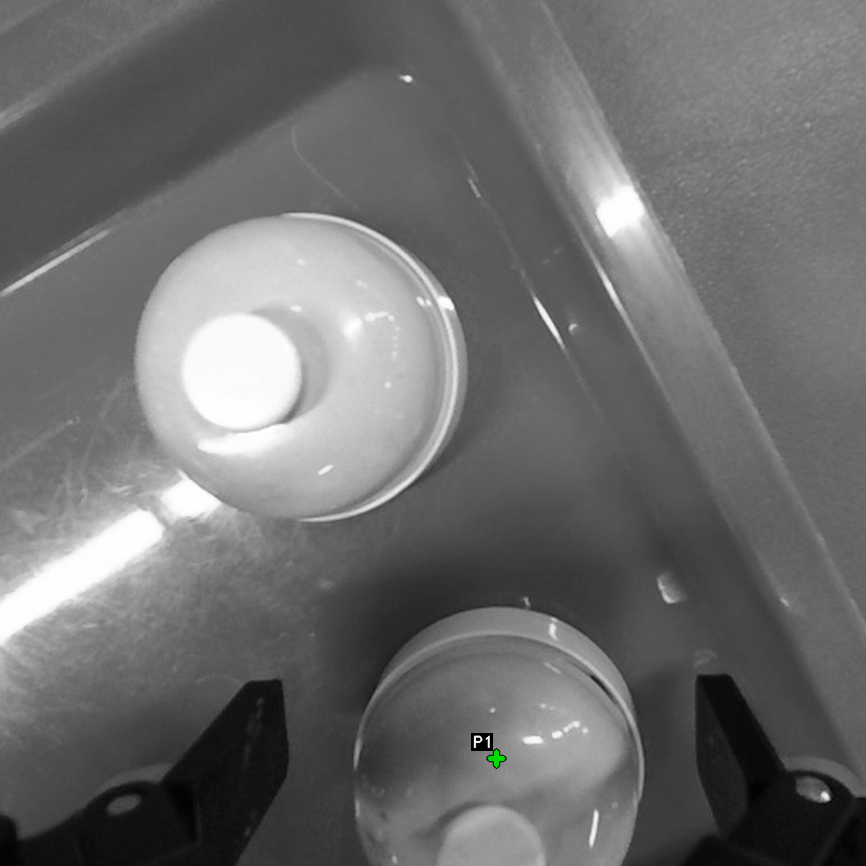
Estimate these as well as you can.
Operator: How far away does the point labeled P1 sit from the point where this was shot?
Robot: 4.8in.
